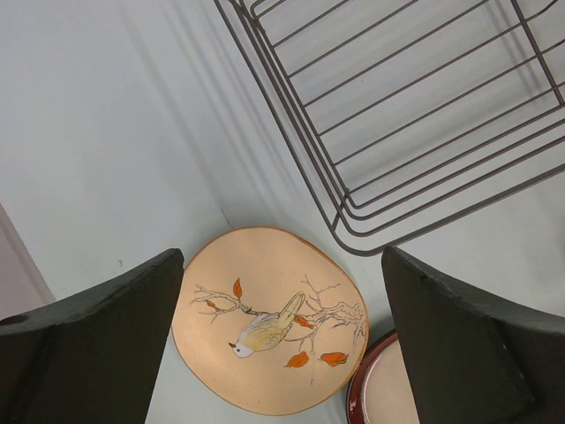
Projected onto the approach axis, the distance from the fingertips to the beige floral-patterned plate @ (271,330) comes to 58mm.
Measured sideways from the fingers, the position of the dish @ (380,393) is 101mm right.
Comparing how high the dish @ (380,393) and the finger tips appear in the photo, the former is lower.
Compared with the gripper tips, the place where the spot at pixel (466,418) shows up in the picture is lower.
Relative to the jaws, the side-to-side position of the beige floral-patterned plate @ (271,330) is 13mm left.
